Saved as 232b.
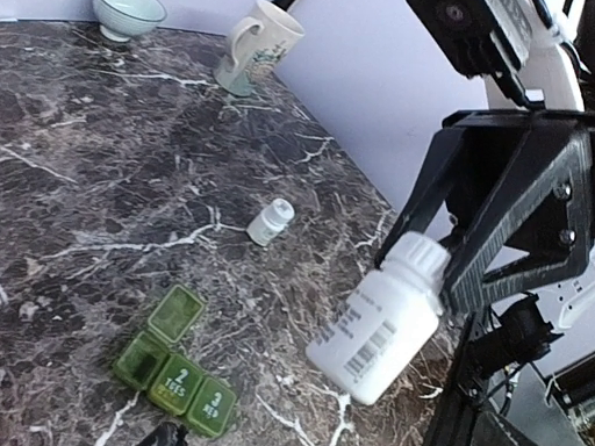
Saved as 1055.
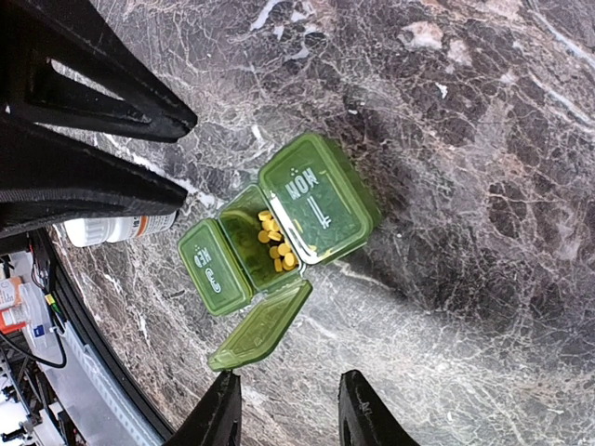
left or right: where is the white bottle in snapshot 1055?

left

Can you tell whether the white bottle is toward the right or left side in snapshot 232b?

right

